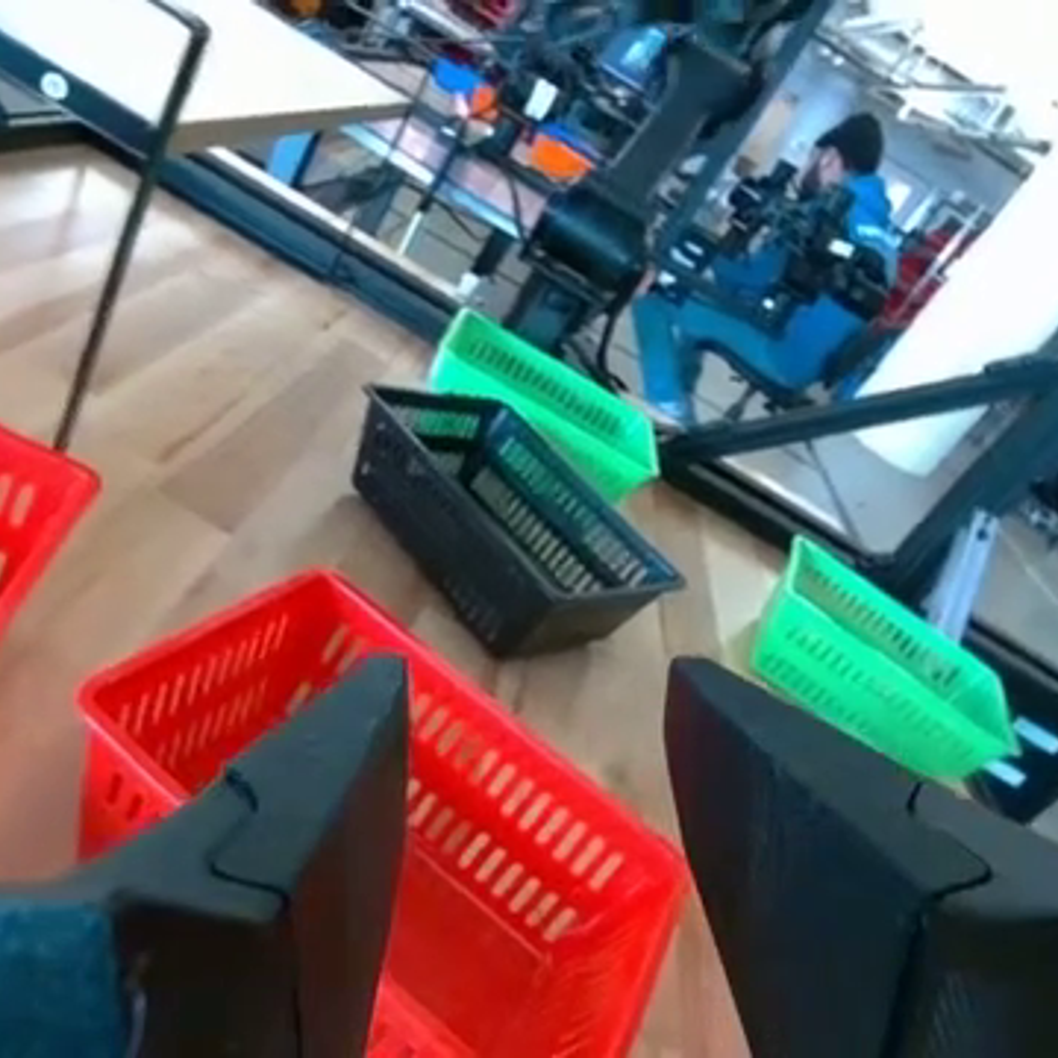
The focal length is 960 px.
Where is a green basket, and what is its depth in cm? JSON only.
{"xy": [856, 659], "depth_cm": 54.6}
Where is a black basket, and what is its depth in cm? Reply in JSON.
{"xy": [445, 480], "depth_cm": 44.7}
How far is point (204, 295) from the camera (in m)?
0.607
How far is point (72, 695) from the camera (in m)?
0.295
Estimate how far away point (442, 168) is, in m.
1.876
